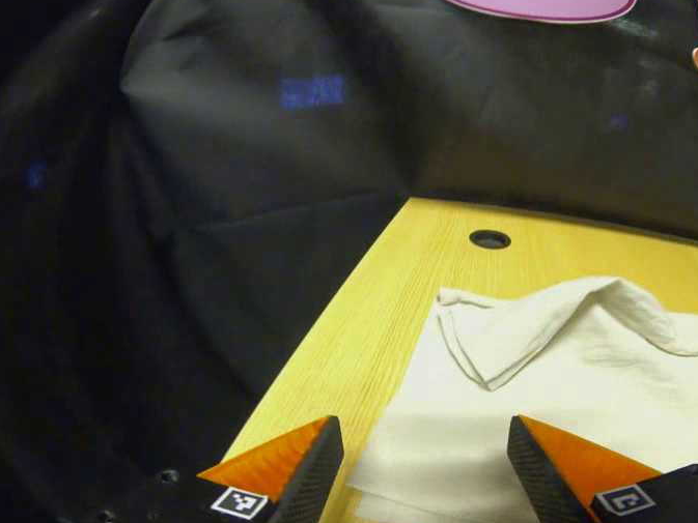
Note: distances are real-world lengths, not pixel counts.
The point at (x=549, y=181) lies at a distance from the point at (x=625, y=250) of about 6.1 inches.
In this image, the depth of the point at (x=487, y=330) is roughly 8.0 inches.
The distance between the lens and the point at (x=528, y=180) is 16.2 inches.
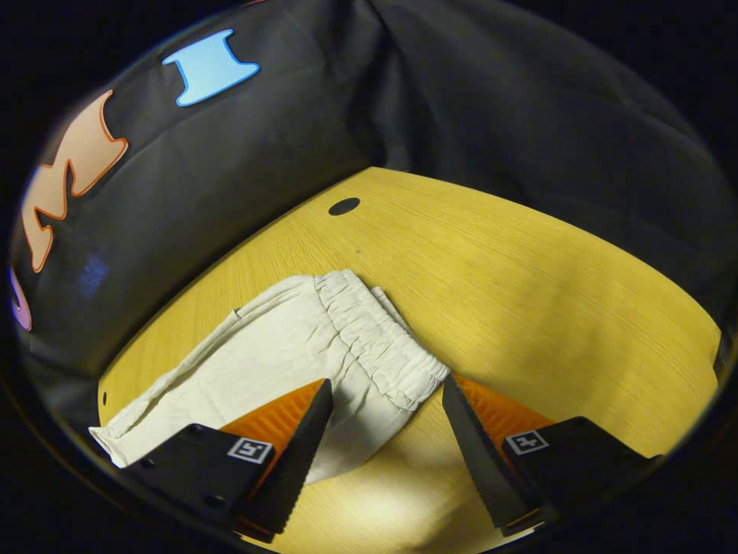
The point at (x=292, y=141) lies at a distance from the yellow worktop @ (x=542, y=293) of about 19.7 inches.
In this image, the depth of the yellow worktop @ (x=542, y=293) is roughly 6.8 inches.
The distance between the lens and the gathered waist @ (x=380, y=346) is 6.7 inches.
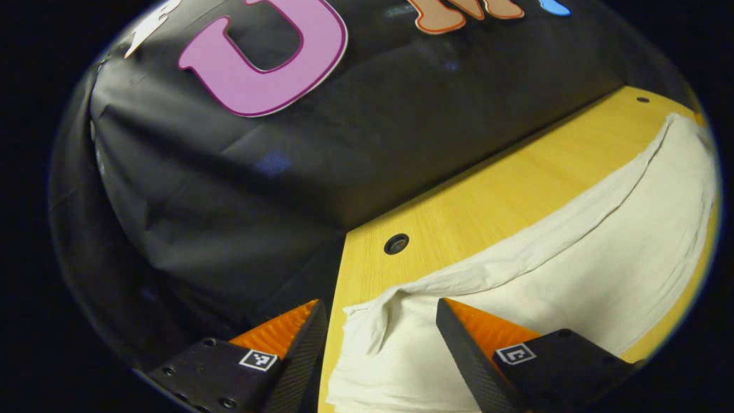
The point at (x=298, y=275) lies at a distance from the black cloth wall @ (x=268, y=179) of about 10.9 inches.
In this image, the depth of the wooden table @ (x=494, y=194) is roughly 14.4 inches.
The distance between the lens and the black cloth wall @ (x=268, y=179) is 16.1 inches.
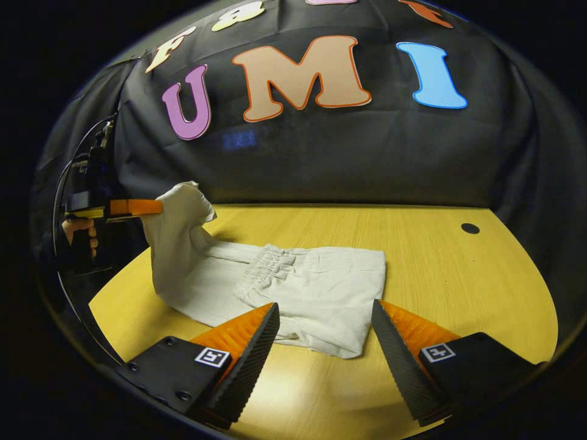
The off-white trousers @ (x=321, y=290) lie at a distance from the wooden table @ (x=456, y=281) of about 9.8 inches.
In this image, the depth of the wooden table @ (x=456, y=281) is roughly 9.6 inches.
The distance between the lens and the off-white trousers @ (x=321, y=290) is 11.5 inches.
